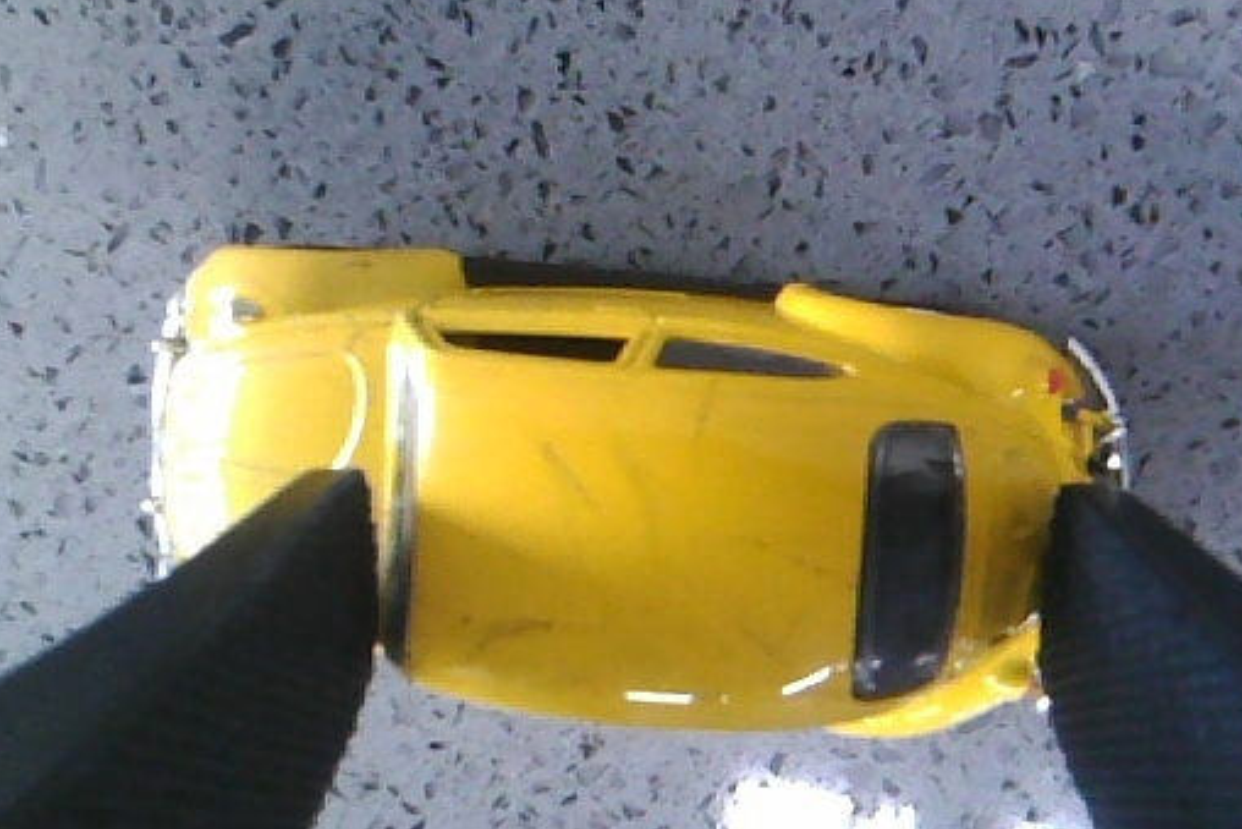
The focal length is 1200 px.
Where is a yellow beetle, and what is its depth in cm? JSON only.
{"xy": [671, 507], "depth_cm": 11.1}
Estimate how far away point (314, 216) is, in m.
0.155
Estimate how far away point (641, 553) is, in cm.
11.2
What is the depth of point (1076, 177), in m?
0.141
